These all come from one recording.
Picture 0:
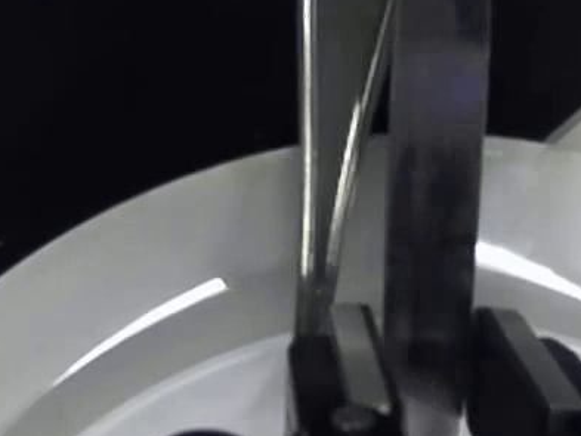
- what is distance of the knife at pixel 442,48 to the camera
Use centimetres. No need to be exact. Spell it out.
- sixteen centimetres
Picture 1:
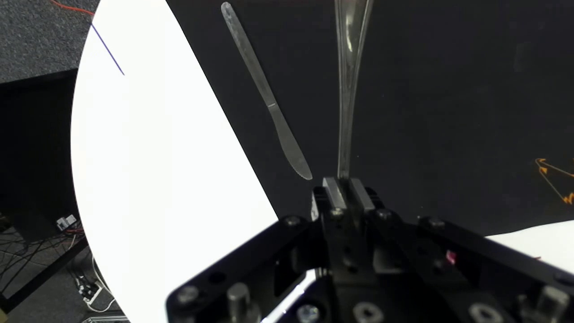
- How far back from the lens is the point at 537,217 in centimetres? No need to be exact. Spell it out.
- thirty-five centimetres
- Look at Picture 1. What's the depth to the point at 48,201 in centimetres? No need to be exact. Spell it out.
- one hundred one centimetres
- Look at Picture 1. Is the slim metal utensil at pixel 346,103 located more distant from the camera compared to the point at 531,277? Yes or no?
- yes
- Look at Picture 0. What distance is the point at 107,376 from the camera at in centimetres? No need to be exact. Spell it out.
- nineteen centimetres
